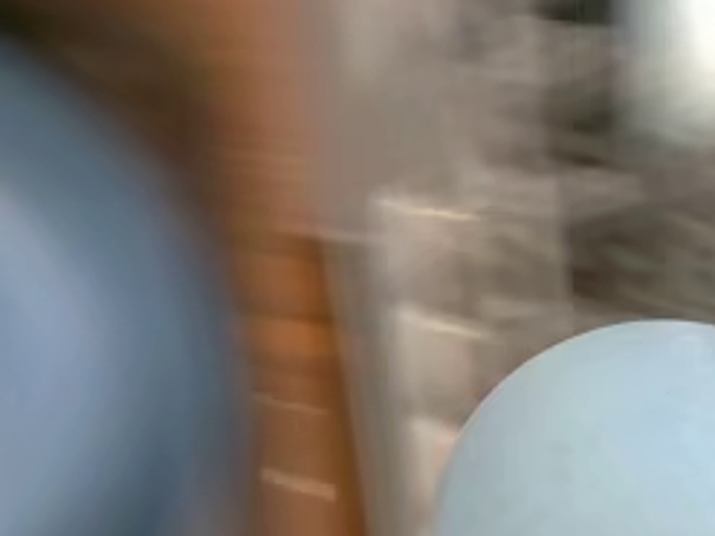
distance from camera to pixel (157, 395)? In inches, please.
Maybe 11.9 in.
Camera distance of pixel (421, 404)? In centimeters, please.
Estimated at 32.9 cm.
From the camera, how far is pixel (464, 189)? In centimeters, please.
It's about 33.2 cm away.
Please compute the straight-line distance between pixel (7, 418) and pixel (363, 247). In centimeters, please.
That's roughly 13.3 cm.
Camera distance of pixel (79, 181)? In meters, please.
0.300 m.
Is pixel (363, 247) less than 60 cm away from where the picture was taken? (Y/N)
Y.
